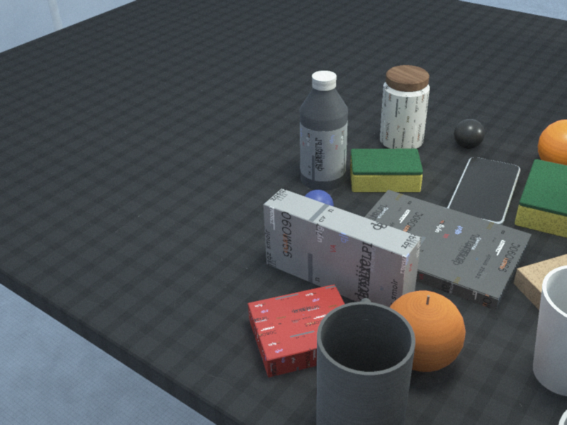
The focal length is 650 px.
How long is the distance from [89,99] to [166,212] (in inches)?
14.82

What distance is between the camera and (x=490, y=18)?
4.494 ft

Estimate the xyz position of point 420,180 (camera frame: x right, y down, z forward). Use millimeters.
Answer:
(180, -41, 852)

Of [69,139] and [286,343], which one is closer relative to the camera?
[286,343]

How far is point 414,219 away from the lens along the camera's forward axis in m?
0.79

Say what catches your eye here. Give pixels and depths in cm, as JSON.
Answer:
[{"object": "box", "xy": [291, 327], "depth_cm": 64.0}, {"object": "bottle", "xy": [323, 134], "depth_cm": 82.2}, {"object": "sponge", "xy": [385, 170], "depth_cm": 84.8}, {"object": "phone", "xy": [485, 189], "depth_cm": 85.2}]

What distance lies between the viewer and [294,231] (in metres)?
0.70

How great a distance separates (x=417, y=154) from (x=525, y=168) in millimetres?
160

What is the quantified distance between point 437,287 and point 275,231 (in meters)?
0.19

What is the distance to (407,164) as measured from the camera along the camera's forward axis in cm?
85.7

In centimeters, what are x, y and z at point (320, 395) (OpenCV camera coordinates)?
(3.0, 15.2, 53.9)

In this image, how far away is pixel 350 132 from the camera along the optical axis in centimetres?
99.7

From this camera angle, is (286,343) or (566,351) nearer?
(566,351)

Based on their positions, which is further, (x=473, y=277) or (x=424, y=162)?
(x=424, y=162)

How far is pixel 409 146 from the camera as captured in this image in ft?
3.07

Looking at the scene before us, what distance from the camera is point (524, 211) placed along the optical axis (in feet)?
2.57

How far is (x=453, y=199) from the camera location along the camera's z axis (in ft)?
2.74

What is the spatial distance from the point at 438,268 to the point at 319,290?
0.458 feet
